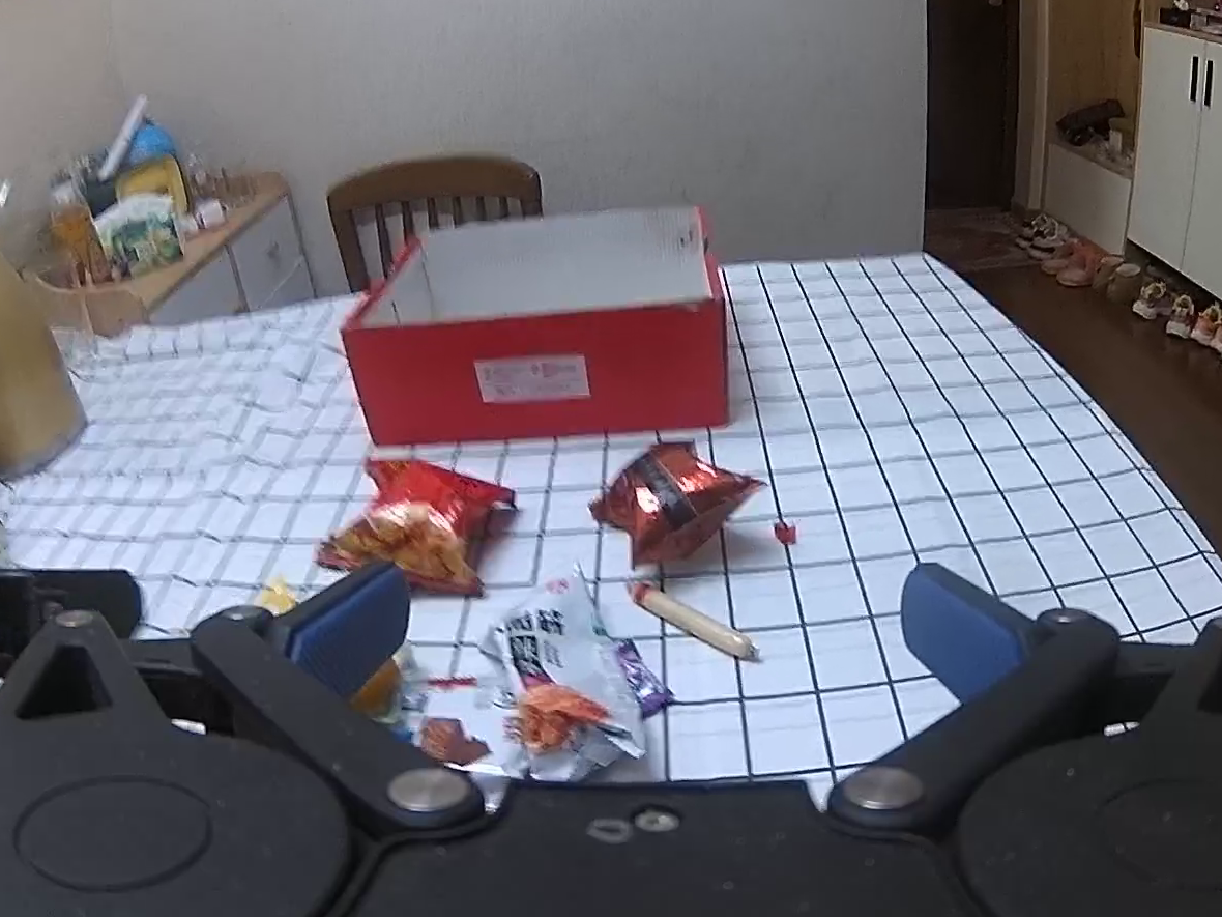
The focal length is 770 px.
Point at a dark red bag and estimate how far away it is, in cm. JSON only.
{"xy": [670, 496], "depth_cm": 43.0}
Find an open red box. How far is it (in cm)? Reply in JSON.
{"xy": [539, 362], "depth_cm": 54.1}
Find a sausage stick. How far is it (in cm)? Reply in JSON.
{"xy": [698, 623], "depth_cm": 39.7}
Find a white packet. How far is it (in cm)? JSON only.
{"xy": [552, 651], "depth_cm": 35.5}
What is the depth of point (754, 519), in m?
0.483
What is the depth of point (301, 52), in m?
1.253
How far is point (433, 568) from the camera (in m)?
0.427
